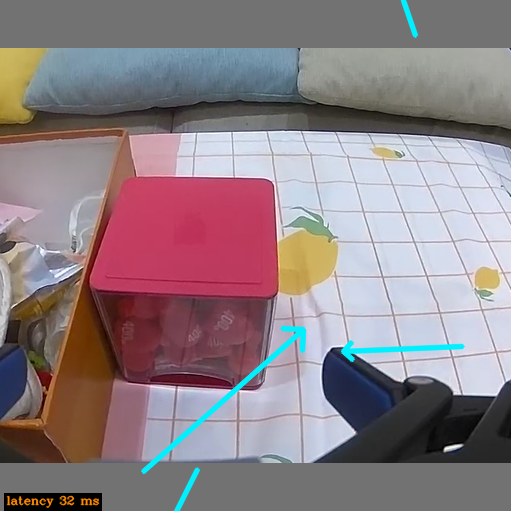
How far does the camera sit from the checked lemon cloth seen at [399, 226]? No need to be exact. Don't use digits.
fifty centimetres
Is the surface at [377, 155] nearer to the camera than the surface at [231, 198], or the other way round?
the surface at [231, 198]
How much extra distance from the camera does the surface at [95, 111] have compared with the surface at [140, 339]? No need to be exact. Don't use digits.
thirty-two centimetres
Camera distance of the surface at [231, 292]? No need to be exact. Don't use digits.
twenty-eight centimetres
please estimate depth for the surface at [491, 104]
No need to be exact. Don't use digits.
sixty-two centimetres
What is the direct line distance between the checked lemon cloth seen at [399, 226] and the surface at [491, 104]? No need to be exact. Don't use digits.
thirty-one centimetres
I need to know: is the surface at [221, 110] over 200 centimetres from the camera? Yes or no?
no
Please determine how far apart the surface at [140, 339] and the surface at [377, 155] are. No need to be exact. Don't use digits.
forty-two centimetres
